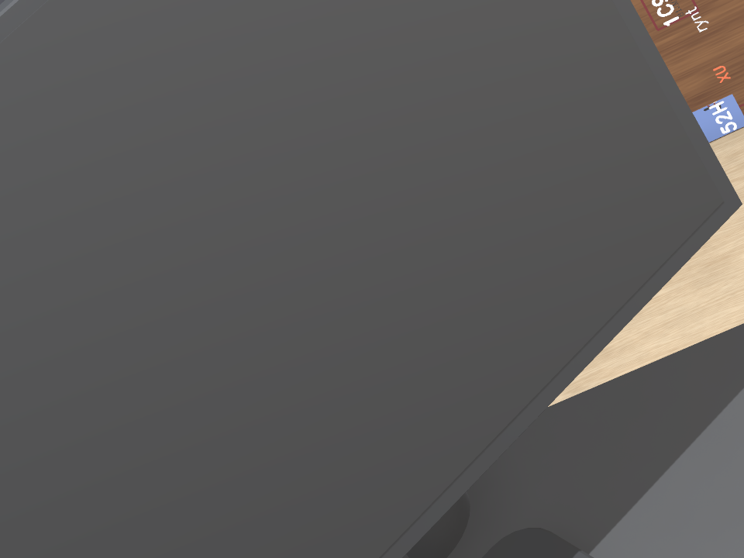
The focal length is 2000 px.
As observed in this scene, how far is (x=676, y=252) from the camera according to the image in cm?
101.6

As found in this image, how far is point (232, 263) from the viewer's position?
2.869ft

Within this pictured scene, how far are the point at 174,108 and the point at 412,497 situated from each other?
0.786 feet

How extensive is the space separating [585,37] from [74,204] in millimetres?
268

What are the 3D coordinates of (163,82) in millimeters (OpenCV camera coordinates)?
(-86, -82, 833)

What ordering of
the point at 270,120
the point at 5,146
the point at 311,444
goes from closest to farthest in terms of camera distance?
the point at 5,146
the point at 270,120
the point at 311,444

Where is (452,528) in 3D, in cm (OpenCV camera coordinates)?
(4.6, 14.3, 114.8)

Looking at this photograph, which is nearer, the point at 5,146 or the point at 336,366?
the point at 5,146

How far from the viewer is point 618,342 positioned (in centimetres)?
233.4

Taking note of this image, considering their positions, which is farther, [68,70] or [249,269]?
[249,269]

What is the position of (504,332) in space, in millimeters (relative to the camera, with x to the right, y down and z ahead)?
(64, 26, 969)

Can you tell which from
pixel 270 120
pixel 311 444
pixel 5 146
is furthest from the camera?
pixel 311 444

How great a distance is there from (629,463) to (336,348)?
27.4 centimetres

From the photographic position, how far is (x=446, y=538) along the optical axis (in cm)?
114.5

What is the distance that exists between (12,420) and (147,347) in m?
0.067

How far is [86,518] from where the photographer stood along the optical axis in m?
0.869

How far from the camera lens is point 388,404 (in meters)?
0.942

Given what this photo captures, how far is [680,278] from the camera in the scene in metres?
2.359

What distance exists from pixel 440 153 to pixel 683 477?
0.923ft

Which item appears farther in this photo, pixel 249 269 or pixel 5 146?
pixel 249 269

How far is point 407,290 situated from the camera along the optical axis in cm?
93.0

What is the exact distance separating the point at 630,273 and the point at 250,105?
9.54 inches

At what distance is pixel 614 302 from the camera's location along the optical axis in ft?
3.288
